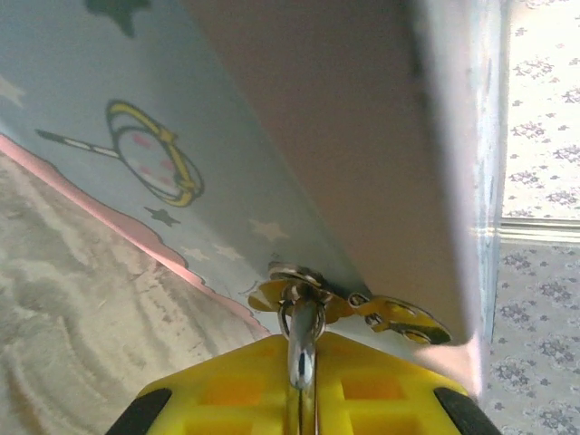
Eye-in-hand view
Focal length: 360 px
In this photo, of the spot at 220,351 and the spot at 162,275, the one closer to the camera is the spot at 162,275.
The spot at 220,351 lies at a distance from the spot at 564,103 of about sixty-four centimetres.
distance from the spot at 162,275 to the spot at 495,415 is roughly seventy centimetres
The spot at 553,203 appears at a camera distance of sixty-nine centimetres.
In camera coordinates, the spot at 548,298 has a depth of sixty-seven centimetres.
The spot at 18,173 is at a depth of seven centimetres.
